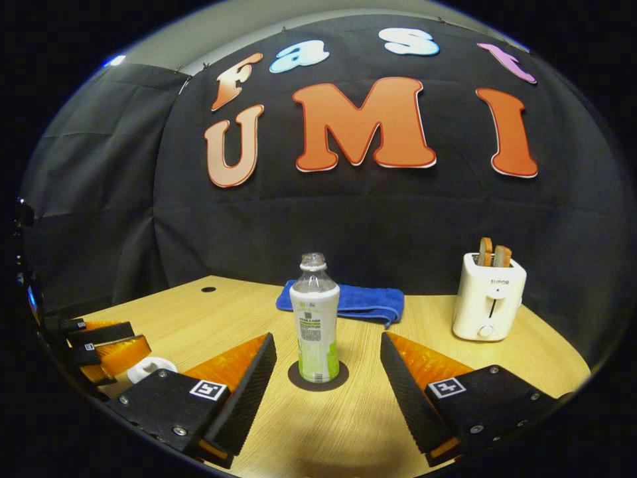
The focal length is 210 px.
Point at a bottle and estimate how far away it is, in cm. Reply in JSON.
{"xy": [315, 291], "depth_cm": 21.4}
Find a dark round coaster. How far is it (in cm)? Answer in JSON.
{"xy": [315, 387], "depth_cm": 22.8}
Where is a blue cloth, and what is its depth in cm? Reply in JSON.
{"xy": [365, 303], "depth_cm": 44.5}
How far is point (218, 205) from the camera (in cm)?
64.2
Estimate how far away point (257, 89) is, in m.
0.520
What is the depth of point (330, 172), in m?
0.491
